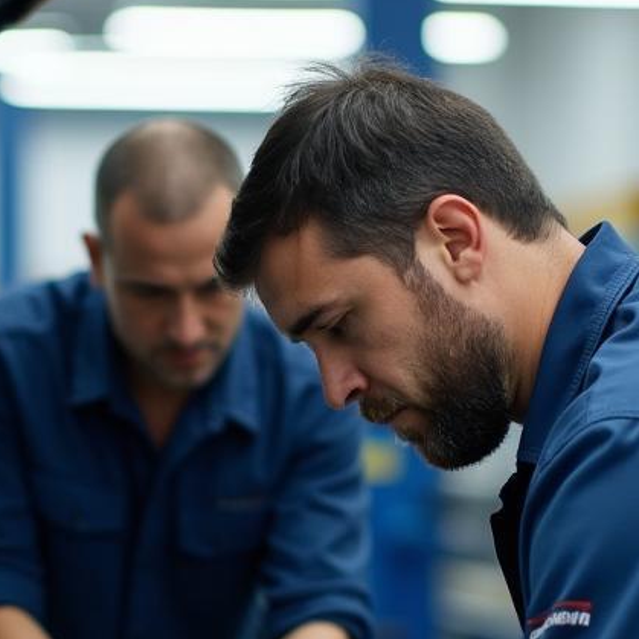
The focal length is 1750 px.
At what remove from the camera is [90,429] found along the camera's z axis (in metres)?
2.33

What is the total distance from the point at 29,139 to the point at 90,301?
51.4ft

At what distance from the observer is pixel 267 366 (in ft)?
7.90

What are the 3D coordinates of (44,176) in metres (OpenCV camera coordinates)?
(-2.79, -1.46, 17.87)

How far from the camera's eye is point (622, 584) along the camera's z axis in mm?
1139

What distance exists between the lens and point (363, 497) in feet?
7.96

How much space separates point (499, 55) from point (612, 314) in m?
13.2

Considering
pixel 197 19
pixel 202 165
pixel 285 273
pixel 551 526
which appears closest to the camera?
pixel 551 526

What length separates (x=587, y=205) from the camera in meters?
12.6

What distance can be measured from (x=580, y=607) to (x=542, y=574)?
6cm

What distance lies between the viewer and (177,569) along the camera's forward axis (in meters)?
2.35

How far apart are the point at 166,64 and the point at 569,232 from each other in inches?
427

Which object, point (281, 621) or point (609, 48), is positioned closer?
point (281, 621)

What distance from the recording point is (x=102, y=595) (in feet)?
7.66

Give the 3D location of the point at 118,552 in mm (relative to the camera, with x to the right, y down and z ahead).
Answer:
(-270, 313, 2331)

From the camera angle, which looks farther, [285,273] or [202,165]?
[202,165]

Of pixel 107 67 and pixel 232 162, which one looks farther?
pixel 107 67

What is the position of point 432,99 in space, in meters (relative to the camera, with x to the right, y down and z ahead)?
(0.09, -0.17, 1.41)

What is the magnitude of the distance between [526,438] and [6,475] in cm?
107

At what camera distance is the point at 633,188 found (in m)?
11.8

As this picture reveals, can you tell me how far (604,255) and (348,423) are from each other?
1.08 m

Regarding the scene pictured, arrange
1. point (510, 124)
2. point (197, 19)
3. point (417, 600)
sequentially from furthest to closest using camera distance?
1. point (510, 124)
2. point (197, 19)
3. point (417, 600)

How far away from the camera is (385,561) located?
14.0ft
